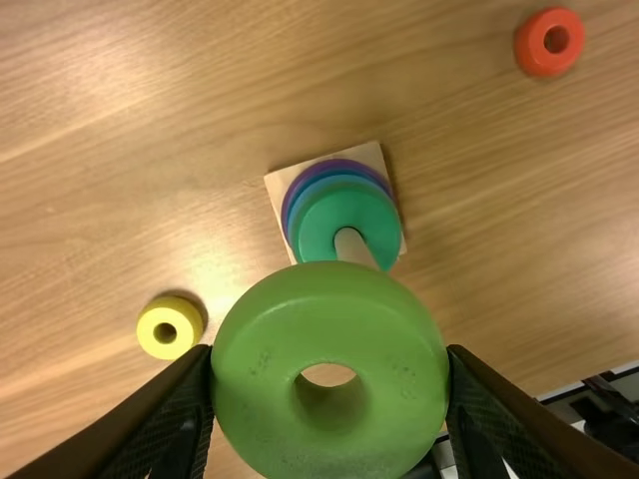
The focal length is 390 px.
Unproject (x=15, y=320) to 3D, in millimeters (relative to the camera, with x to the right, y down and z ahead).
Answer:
(-244, 66, 306)

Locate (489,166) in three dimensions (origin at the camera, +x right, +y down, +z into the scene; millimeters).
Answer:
(126, -54, 293)

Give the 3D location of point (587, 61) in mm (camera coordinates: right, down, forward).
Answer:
(191, -127, 279)

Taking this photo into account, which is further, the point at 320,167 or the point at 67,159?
the point at 67,159

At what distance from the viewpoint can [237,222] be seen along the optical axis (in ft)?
0.97

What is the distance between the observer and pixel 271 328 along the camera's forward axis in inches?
3.30

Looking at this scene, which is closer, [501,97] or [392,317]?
[392,317]

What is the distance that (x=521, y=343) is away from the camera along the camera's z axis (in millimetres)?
326

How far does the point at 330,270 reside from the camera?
0.09 meters

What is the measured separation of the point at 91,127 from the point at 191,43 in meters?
0.09

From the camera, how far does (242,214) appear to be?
0.965ft

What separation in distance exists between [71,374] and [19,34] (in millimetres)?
257

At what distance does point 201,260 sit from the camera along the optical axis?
30.1 cm

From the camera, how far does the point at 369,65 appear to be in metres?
0.28

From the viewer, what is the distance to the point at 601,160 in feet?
0.97

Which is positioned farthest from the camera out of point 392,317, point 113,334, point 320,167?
point 113,334

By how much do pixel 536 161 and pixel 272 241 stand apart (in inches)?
8.26

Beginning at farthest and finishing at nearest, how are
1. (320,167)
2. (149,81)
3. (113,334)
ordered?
1. (113,334)
2. (149,81)
3. (320,167)

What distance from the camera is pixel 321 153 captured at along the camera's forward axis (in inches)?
11.28

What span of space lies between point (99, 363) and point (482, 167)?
1.122ft

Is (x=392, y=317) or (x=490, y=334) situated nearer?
(x=392, y=317)

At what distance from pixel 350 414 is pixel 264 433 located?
2.1 centimetres

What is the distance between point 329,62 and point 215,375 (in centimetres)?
24.3
